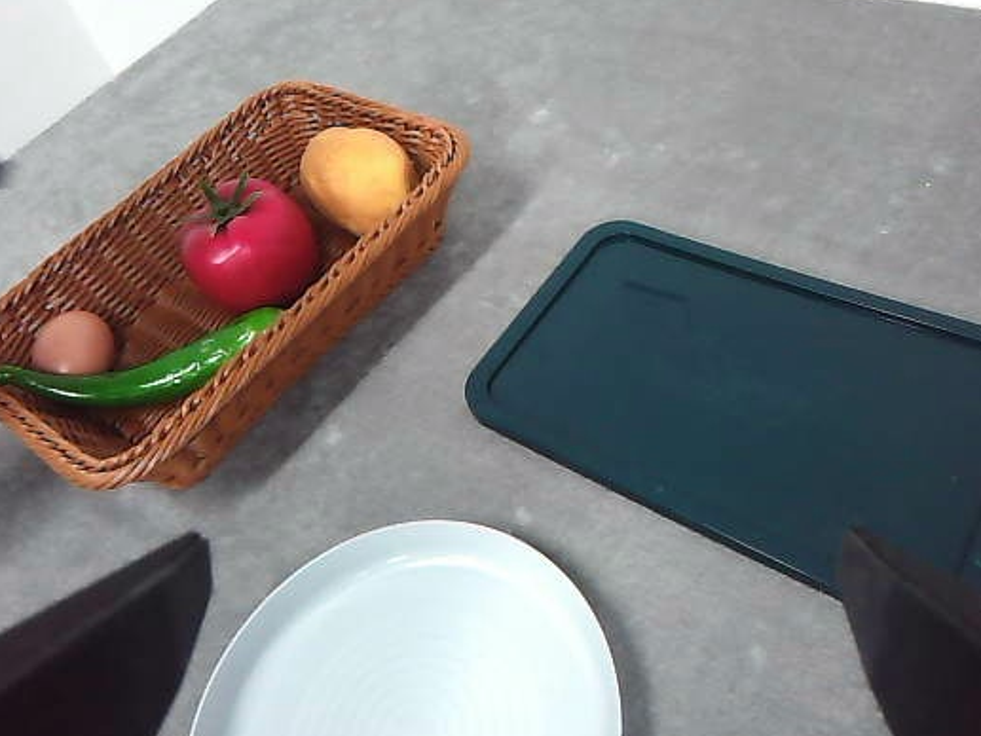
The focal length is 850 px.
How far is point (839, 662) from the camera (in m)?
0.348
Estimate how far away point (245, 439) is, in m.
0.486
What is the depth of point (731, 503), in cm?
39.6
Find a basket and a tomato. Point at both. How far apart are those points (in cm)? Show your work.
Basket: at (118, 270), depth ~ 54.7 cm
Tomato: at (249, 251), depth ~ 48.4 cm
Offset across the image ~ 10.3 cm
Depth offset = 54.7 - 48.4 = 6.3 cm
Distance = sqrt(offset across the image**2 + depth offset**2) = sqrt(10.3**2 + 6.3**2) = 12.1 cm
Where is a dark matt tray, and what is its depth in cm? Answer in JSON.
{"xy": [780, 410], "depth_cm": 42.1}
